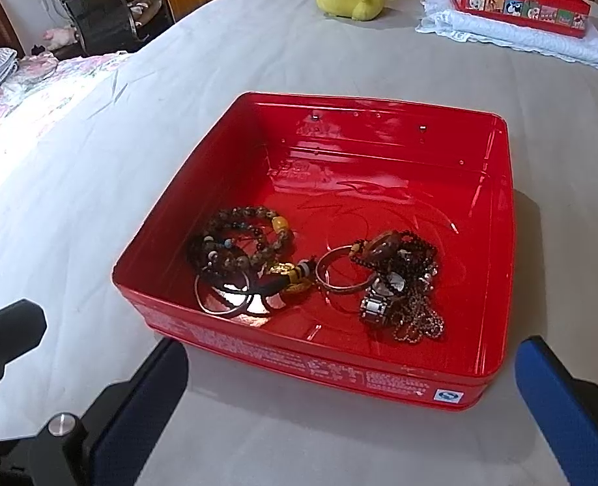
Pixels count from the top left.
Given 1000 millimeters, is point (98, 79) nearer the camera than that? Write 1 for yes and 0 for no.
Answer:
0
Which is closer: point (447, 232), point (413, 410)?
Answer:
Point (413, 410)
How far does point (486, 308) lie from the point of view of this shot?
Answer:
258 millimeters
